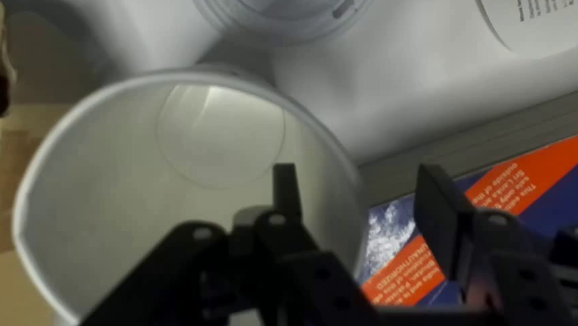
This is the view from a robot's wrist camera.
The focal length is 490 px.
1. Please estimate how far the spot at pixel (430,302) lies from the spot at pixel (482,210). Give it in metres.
0.106 m
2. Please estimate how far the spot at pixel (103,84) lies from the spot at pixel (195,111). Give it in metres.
0.047 m
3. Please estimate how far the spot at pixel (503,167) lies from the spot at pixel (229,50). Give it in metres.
0.132 m
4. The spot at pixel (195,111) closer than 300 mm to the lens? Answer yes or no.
Yes.
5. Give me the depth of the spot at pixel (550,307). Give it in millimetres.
Maybe 91 mm.
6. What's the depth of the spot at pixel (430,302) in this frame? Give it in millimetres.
Roughly 227 mm from the viewpoint.
